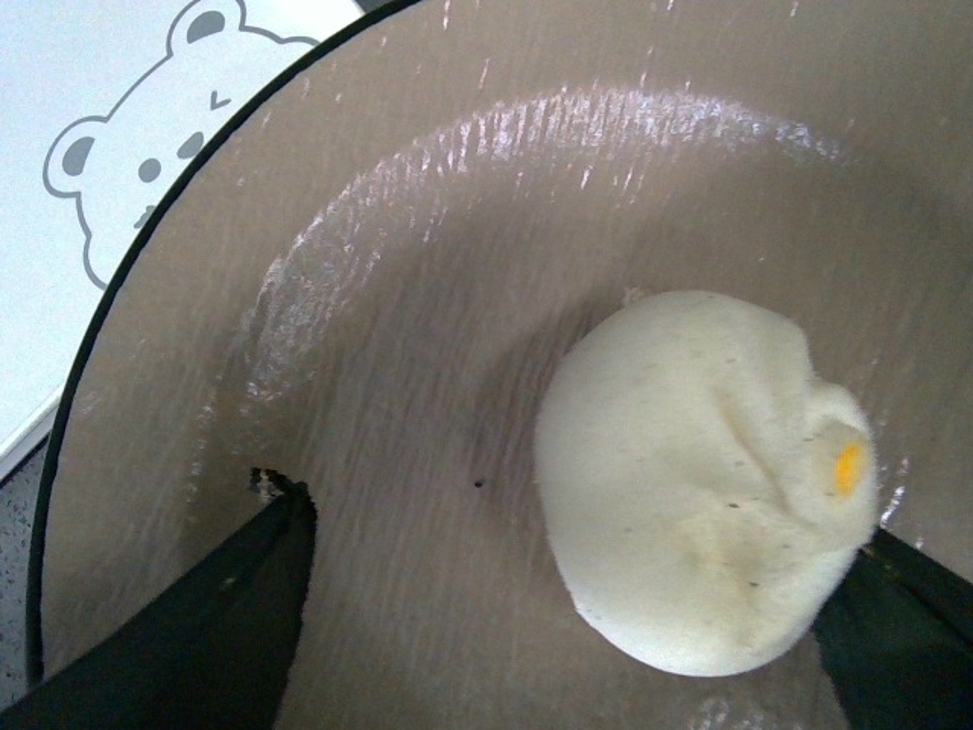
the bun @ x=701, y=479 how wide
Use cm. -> I'd estimate 4.8 cm.
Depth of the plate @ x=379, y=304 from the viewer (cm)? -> I'd estimate 14.8 cm.
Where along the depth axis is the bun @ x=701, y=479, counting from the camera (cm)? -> It's about 7.7 cm away.
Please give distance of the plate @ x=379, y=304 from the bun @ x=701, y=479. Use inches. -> About 3.7 in, straight-line.
